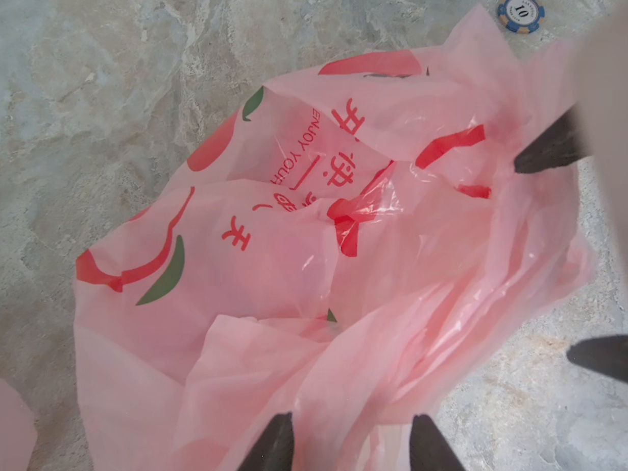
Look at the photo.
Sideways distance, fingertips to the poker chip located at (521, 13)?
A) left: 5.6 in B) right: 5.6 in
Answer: B)
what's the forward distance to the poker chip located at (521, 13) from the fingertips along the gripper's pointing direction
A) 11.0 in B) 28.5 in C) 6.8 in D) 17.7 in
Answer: A)
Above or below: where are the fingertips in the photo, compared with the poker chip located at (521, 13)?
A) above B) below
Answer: B)
